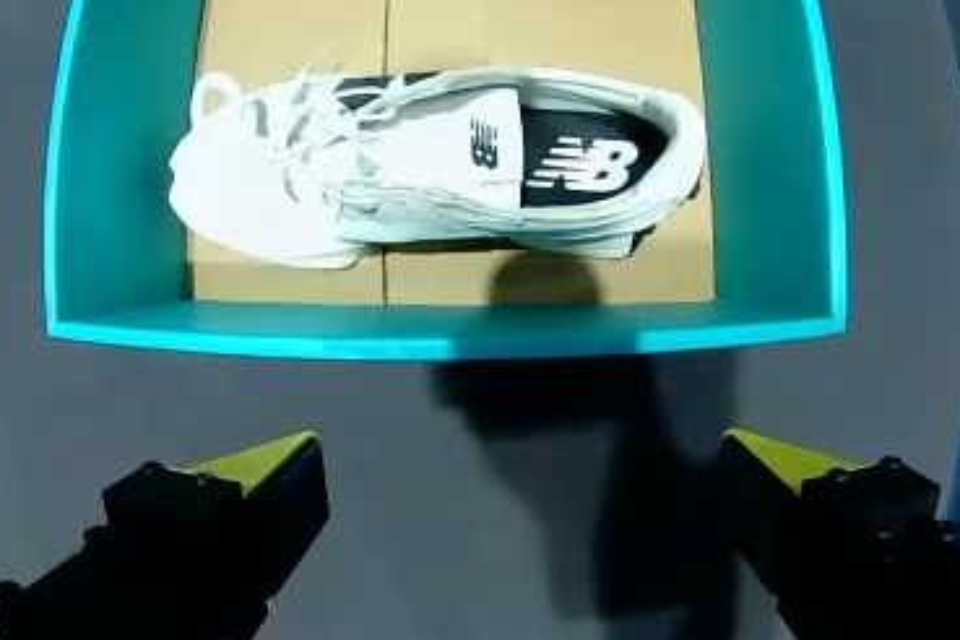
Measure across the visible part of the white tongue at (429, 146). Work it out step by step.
True span ≈ 6.7 cm
Opposite edges: (373, 146), (521, 146)
Apparent span = 521 - 373 = 148 px
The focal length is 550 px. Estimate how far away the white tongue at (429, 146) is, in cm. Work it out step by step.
Depth = focal length · true span / apparent span = 550 · 6.7 / 148 = 24.9 cm
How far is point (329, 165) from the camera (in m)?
0.238
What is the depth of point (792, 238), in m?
0.248
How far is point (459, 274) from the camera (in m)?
0.336
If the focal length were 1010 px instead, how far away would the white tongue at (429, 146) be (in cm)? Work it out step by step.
Depth = focal length · true span / apparent span = 1010 · 6.7 / 148 = 45.7 cm
